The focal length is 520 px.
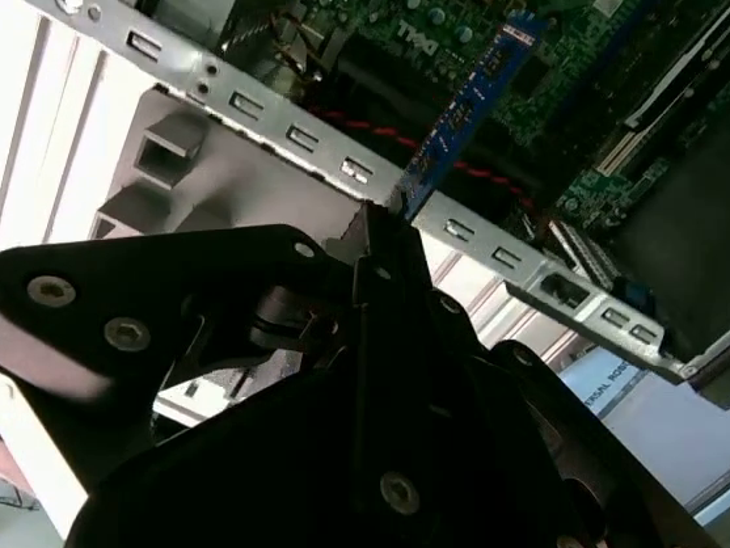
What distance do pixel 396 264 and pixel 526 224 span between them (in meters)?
0.11

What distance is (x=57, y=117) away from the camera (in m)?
0.35

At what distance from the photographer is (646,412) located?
0.42m

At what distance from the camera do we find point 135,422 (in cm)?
7.3

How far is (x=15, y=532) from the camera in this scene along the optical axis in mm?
1794

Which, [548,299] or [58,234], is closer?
[548,299]

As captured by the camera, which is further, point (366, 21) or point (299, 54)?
point (366, 21)

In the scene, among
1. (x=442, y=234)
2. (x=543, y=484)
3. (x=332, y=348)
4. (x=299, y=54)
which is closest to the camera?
(x=543, y=484)

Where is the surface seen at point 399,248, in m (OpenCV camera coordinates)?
(0.009, -0.007, 0.144)

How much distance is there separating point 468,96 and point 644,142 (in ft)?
0.77

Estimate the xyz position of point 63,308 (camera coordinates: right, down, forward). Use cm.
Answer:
(-4.3, 0.5, 7.2)

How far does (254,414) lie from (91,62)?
13.47 inches

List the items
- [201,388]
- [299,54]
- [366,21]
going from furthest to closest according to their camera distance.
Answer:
[201,388], [366,21], [299,54]

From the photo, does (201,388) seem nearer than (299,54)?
No

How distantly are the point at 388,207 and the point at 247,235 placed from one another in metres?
0.07

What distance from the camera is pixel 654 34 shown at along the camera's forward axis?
26.6 centimetres

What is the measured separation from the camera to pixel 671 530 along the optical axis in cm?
8.8

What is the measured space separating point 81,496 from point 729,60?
37.2cm

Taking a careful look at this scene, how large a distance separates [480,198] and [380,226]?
2.82 inches

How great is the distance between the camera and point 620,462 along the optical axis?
10.2 centimetres

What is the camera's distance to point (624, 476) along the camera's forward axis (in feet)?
0.32

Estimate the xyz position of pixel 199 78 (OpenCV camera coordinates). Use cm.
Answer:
(-5.6, -6.6, 17.2)

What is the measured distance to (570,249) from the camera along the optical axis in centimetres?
30.5
